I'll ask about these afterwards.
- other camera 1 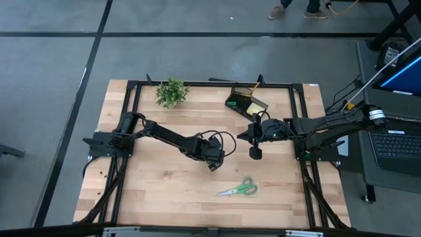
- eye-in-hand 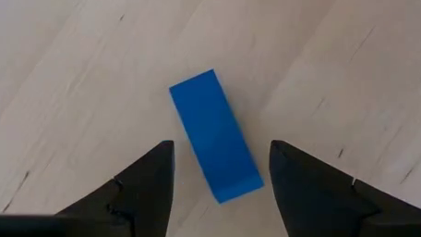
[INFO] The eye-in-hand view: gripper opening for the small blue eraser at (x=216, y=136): 1.9 cm
